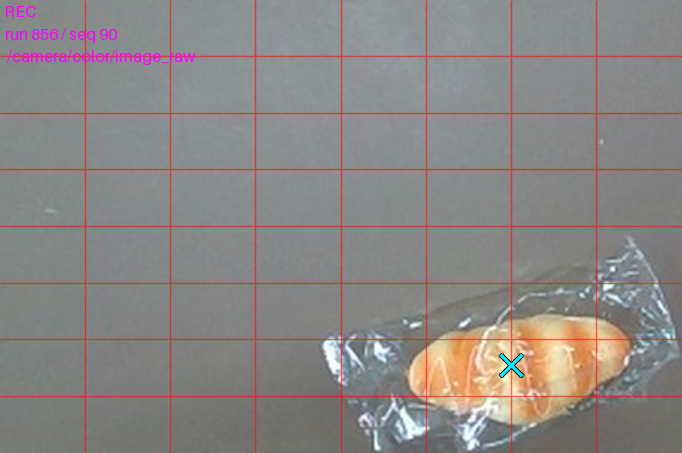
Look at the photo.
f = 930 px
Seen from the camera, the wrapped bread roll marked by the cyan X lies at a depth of 55.4 cm.
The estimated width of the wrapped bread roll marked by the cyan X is 6.4 cm.
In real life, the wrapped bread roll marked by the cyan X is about 13.3 cm long.
